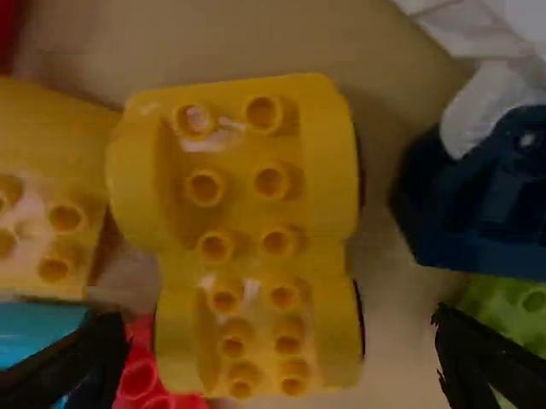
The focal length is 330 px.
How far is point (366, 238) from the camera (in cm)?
11.4
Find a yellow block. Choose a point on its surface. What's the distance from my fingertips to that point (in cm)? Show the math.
Where the fingertips would meet: pixel (282, 328), depth ≈ 9.5 cm
Yellow block: pixel (234, 174), depth ≈ 8.3 cm
Forward = object depth - fingertip depth = 8.3 - 9.5 = -1.2 cm
Right of the fingertips ≈ -1.2 cm
Down from the fingertips ≈ -4.3 cm
Total distance = sqrt(forward^2 + right^2 + down^2) = sqrt((-1.2)^2 + (-1.2)^2 + (-4.3)^2) = 4.6 cm
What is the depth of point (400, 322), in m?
0.125
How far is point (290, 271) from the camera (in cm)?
9.2
